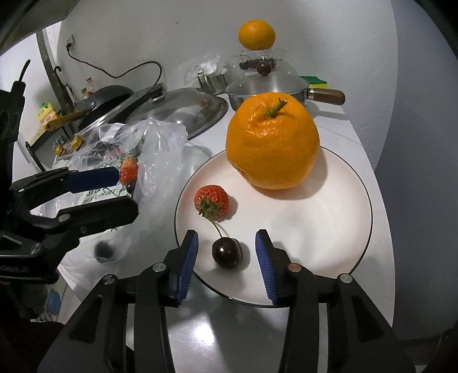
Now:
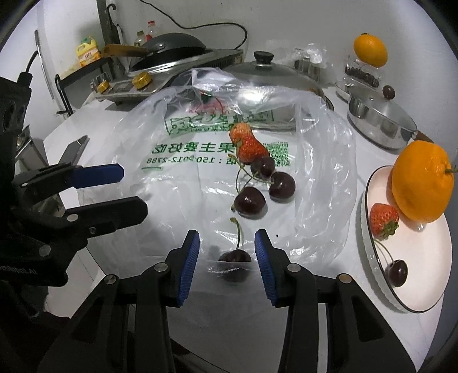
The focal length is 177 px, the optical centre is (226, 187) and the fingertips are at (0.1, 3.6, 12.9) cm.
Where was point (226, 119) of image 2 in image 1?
[125, 157]
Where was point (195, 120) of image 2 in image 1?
[109, 163]
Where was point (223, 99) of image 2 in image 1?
[118, 144]
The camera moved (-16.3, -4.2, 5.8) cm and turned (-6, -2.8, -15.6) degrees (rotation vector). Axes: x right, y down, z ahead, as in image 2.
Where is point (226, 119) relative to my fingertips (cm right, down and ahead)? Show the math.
In image 1: (125, 157)
Lens distortion: too large to triangulate
Estimated depth: about 25.6 cm
Right of the camera: about 0.0 cm
Down from the camera: about -10.4 cm
Offset = (right, down, depth) - fingertips = (0.0, -10.4, 25.6) - (0.1, 3.6, 12.9) = (-0.1, -14.0, 12.7) cm
If I closed now, would that point be between the fingertips? no
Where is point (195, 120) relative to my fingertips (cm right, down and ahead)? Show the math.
In image 1: (109, 163)
Lens distortion: too large to triangulate
Estimated depth: about 26.6 cm
Right of the camera: about -4.9 cm
Down from the camera: about -10.9 cm
Offset = (right, down, depth) - fingertips = (-4.9, -10.9, 26.6) - (0.1, 3.6, 12.9) = (-5.0, -14.5, 13.7) cm
If I closed now, would that point be between the fingertips? no
